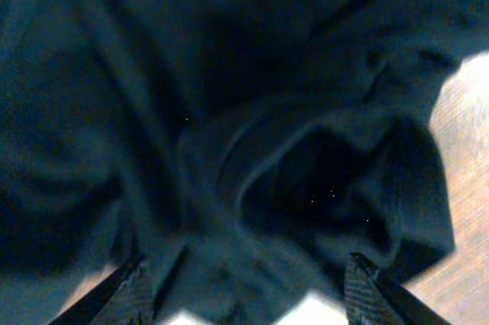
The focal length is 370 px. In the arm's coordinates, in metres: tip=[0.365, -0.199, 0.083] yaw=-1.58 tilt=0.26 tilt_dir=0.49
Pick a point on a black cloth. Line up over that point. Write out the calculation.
Black cloth: pixel (163, 94)
Going straight down, the gripper lands at: (270, 175)
Gap right in the image ≈ -0.048 m
Gap up in the image ≈ 0.038 m
Image right, in the arm's axes = (cos(yaw), sin(yaw)) = (cos(-1.58), sin(-1.58)) = (-0.009, -1.000)
Image up, in the arm's axes = (-sin(yaw), cos(yaw)) = (1.000, -0.009)
Move = gap right · image right + gap up · image up = -0.048 · (-0.009, -1.000) + 0.038 · (1.000, -0.009) = (0.038, 0.048) m
Target = tip + move = (0.365, -0.199) + (0.038, 0.048) = (0.403, -0.151) m
Distance to move = √(0.038² + 0.048²) = 0.061 m
Already lined up (within 0.02 m)? 0.061 ≥ 0.02, so no
